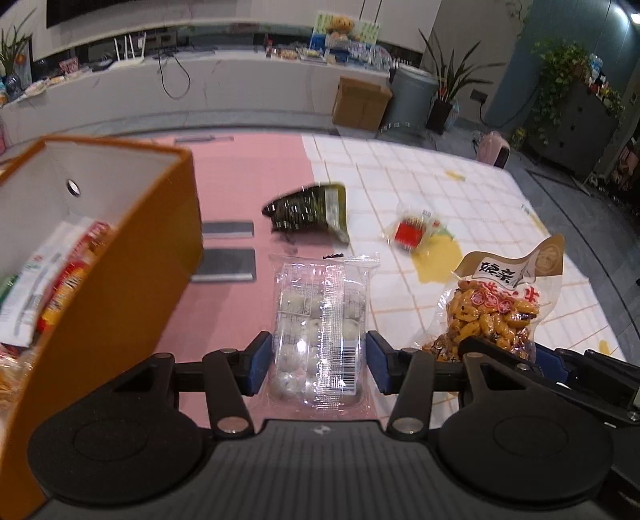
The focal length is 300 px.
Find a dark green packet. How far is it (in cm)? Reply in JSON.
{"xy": [308, 210], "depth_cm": 31.5}
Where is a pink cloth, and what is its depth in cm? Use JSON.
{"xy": [248, 172], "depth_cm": 37.9}
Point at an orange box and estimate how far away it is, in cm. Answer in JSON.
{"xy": [103, 257], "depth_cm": 12.7}
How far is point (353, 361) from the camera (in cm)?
14.4
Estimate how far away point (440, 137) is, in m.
1.739
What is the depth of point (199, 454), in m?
0.047
